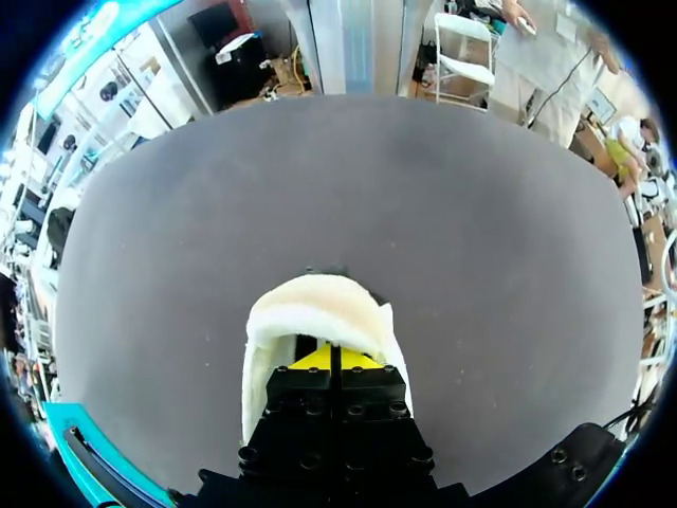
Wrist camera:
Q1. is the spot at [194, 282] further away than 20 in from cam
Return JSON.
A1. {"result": false}

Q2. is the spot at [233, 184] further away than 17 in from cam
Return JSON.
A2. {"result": false}

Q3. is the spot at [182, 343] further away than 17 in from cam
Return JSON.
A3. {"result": false}

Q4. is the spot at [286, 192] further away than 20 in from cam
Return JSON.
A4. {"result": false}

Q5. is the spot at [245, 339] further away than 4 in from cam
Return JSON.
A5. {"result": true}

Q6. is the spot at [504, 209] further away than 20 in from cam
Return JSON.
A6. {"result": false}

